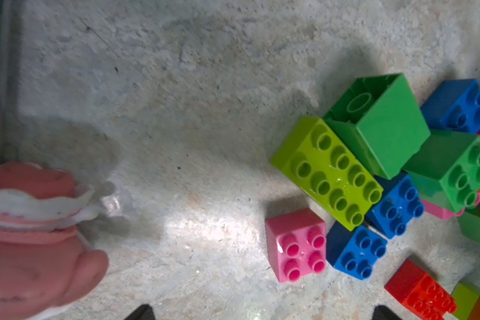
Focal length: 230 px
Question: Going to the pink toy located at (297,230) after the pink figurine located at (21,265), would the gripper head left or right?
Options: right | left
Answer: right

Question: Counting items across the picture from one side, which side, left or right, should you count from for the pink figurine to be counted after the pink toy?
Options: left | right
Answer: right

Question: Advising a photographer using on-camera flash on two matching objects: which risks being overexposed, the pink figurine or the pink toy?
Options: the pink toy | the pink figurine
Answer: the pink figurine

